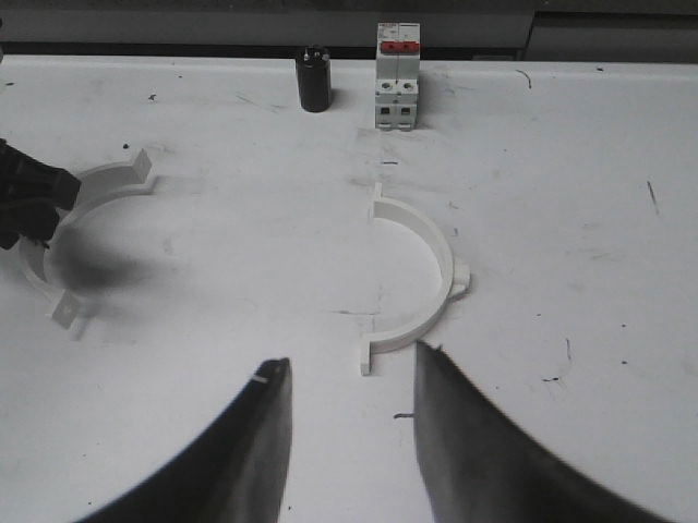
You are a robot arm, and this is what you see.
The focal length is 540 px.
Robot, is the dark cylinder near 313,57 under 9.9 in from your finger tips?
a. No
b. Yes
a
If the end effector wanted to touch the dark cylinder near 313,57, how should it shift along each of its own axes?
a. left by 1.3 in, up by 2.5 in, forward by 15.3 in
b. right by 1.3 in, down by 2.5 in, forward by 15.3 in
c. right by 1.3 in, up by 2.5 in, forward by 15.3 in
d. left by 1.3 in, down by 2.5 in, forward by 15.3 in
a
